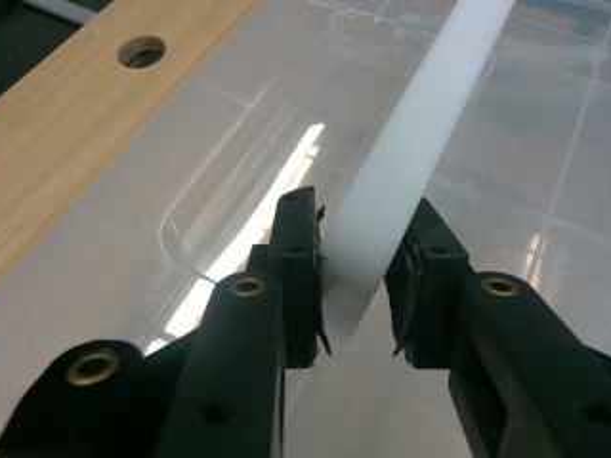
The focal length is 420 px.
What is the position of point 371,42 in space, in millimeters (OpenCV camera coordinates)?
(68, -191, 422)

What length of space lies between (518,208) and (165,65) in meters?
0.359

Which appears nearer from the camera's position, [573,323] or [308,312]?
[308,312]

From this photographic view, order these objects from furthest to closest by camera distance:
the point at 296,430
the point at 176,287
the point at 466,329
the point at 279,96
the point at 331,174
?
the point at 279,96 → the point at 331,174 → the point at 176,287 → the point at 296,430 → the point at 466,329

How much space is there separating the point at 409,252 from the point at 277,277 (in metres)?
0.030

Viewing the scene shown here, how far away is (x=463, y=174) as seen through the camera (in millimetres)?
342

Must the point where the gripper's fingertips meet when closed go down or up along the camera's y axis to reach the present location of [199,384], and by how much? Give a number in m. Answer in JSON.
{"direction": "down", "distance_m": 0.025}

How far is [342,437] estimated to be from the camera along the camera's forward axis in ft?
0.848

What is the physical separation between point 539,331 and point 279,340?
0.133 ft

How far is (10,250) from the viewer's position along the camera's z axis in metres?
0.334

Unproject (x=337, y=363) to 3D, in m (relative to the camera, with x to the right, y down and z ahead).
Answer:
(0.021, 0.091, 0.279)

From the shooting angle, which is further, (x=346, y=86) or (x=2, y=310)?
(x=346, y=86)

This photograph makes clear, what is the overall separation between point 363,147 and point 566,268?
0.607 ft

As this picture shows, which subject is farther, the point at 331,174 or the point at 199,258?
the point at 331,174

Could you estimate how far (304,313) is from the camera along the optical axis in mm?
84

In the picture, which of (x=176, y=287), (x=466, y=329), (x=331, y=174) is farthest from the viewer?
(x=331, y=174)

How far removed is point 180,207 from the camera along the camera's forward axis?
1.126 ft

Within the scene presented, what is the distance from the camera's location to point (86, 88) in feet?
1.350

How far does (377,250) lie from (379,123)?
305 millimetres

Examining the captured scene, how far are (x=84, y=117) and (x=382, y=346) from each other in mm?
338

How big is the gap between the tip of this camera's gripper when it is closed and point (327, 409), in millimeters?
200

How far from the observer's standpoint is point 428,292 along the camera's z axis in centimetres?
8.2

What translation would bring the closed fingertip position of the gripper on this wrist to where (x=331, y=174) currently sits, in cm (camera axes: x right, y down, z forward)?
(1.3, -4.1, 24.2)

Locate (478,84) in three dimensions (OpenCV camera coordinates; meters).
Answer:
(0.164, -0.137, 0.387)

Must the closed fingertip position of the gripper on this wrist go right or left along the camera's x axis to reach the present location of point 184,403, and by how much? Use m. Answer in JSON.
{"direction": "left", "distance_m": 0.024}

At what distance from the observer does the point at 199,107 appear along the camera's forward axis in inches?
15.45

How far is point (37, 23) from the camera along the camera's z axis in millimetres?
1482
